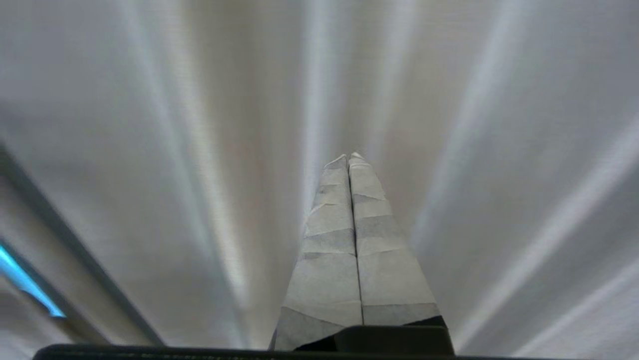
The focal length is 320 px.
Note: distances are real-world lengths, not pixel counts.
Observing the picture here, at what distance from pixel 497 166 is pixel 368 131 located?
0.395ft

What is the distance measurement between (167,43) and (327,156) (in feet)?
0.48

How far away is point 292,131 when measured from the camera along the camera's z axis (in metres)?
0.26

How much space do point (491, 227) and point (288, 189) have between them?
0.21 meters

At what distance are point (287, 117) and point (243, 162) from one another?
60 millimetres

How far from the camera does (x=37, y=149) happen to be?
277 millimetres

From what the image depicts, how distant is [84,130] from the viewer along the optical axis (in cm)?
26.6

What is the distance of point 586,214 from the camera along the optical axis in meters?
0.30

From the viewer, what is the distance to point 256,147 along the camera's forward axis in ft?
0.90

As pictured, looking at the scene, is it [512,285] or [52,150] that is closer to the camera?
[52,150]

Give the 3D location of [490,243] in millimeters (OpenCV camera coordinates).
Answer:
(181, 66, 342)

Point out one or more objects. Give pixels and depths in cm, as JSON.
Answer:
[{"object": "curtains", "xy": [499, 150], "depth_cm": 27.0}]

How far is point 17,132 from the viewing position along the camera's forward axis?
267 millimetres

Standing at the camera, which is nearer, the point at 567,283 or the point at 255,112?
the point at 255,112

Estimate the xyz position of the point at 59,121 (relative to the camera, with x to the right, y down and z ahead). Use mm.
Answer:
(-216, -49, 261)

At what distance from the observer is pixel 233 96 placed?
245mm

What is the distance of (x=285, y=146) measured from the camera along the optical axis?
0.27m
